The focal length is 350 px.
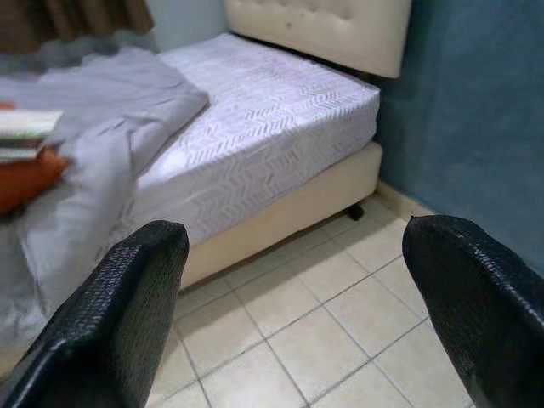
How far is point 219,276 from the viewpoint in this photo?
40.78 inches

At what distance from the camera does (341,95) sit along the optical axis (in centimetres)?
93.5

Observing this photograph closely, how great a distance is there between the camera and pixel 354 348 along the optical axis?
843 mm

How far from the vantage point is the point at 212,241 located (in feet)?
2.839

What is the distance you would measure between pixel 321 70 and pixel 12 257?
0.922 meters

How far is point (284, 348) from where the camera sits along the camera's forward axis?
0.853 meters

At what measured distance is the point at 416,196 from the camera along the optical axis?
1104mm

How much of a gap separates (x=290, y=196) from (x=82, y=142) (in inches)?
19.97

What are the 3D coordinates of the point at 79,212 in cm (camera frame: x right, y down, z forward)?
(-34.9, 1.7, 61.4)

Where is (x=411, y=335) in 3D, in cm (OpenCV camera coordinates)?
(34.0, 32.9, 85.5)

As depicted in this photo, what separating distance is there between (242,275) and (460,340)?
98.4 centimetres

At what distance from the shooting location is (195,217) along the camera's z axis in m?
0.796

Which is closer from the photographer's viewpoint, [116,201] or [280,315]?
[116,201]

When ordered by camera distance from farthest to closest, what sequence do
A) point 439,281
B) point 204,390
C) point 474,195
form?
point 474,195 → point 204,390 → point 439,281

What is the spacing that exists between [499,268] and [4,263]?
2.453 feet

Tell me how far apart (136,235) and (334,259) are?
1.004 meters

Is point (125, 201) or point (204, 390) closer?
point (125, 201)

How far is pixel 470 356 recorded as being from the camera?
0.072 meters

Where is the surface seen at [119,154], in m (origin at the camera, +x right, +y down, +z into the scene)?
(-0.306, -0.096, 0.677)

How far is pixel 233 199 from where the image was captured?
832mm

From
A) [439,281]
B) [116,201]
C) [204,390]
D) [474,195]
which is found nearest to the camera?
[439,281]

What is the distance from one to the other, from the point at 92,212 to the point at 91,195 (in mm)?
33

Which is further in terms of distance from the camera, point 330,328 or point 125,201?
point 330,328
